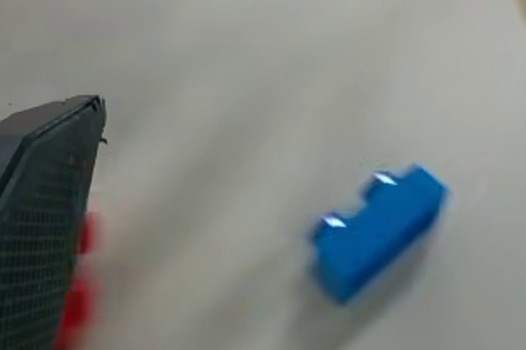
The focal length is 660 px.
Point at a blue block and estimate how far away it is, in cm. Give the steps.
Location: (376, 230)
Edge pixels: (315, 279), (430, 173)
Size in pixels = sqrt((430 - 315)**2 + (279 - 173)**2) = 156 px
Real size ~ 3.7 cm
Distance = focal length * real size / size in pixels = 660 * 3.7 / 156 = 15.7 cm
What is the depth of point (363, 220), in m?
0.15
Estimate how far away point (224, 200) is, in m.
0.16
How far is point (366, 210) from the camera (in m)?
0.16
